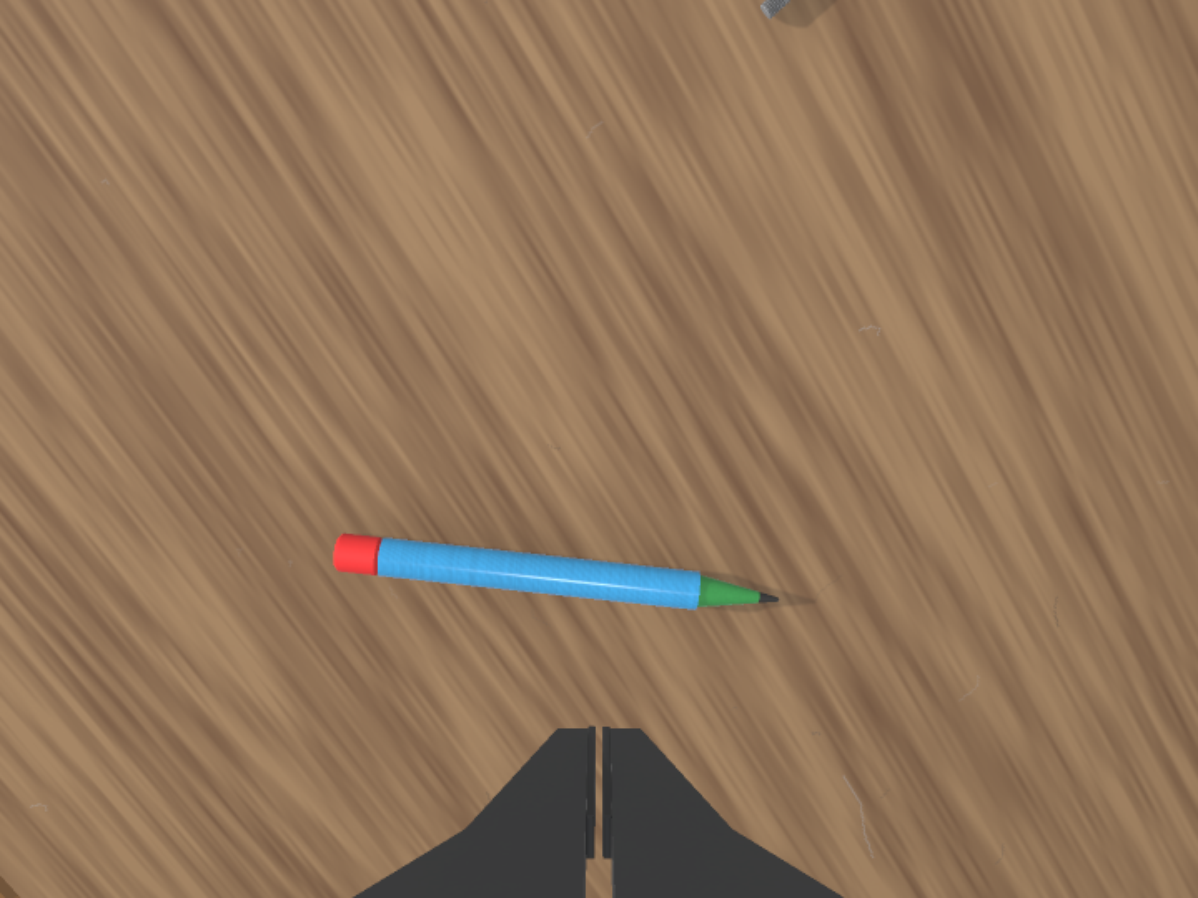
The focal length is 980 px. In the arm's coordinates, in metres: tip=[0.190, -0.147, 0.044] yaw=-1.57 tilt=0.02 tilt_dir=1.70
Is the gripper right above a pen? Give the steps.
Pen: at (536, 572)
Where the gripper would land: (609, 468)
Offset right in the image ≈ -0.019 m
Offset up in the image ≈ -0.026 m
Image right, in the arm's axes = (cos(yaw), sin(yaw)) = (cos(-1.57), sin(-1.57)) = (0.001, -1.000)
Image up, in the arm's axes = (-sin(yaw), cos(yaw)) = (1.000, 0.001)
Move = offset right × image right + offset up × image up = -0.019 × (0.001, -1.000) + (-0.026) × (1.000, 0.001) = (-0.026, 0.019) m
New position = tip + move = (0.190, -0.147) + (-0.026, 0.019) = (0.164, -0.128) m
Distance to move = √((-0.026)² + 0.019²) = 0.032 m
Lined up (within 0.02 m)? 0.032 ≥ 0.02, so no
